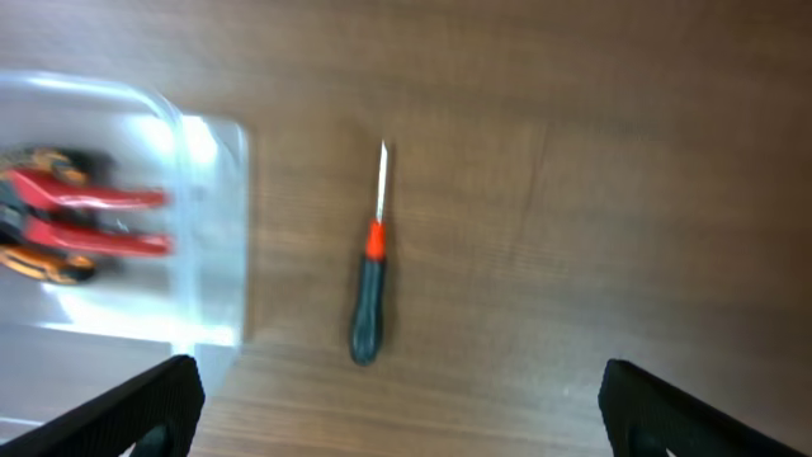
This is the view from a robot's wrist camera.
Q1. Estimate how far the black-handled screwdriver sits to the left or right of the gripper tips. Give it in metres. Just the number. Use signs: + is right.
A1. -0.023

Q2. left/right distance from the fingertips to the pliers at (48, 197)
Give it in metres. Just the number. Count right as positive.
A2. -0.215

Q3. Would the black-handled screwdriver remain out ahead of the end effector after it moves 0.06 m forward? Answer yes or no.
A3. yes

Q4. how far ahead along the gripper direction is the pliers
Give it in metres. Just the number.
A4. 0.158

